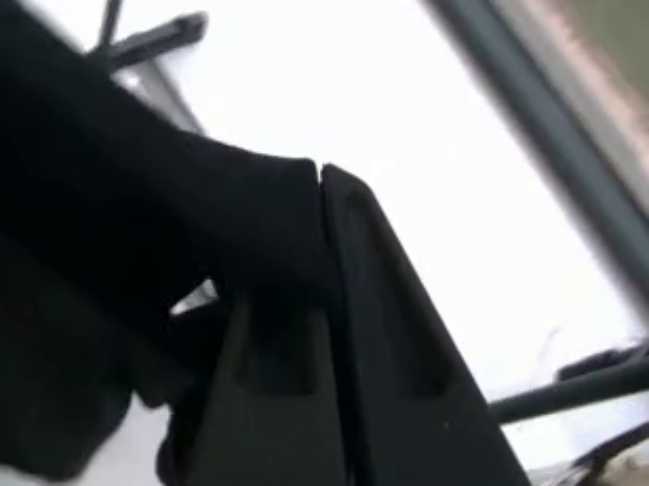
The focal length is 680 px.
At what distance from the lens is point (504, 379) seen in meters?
1.198

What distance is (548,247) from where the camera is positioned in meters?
1.359

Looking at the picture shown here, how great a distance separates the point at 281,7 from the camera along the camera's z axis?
51.66 inches

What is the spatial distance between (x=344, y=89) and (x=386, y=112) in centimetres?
9.4

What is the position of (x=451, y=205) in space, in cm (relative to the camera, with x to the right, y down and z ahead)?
(23.4, -7.2, 130.1)

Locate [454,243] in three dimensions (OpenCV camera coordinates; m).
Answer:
(0.231, -0.002, 1.268)

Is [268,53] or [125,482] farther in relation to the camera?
[268,53]

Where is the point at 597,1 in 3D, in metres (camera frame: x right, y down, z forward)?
(0.492, -0.440, 1.260)

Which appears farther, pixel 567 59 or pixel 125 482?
pixel 567 59

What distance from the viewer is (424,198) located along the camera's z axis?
4.196 ft

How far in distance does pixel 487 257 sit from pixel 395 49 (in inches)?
18.24

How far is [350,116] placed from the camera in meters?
1.279

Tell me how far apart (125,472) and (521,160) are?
960 mm

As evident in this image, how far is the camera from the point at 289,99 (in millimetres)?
1235

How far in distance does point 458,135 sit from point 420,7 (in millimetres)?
318

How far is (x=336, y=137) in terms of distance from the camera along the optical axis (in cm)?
124.7

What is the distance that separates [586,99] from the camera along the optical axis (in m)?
1.356

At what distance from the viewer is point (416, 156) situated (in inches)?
51.59

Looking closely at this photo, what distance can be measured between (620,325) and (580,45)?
536 millimetres

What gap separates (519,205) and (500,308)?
0.233 meters
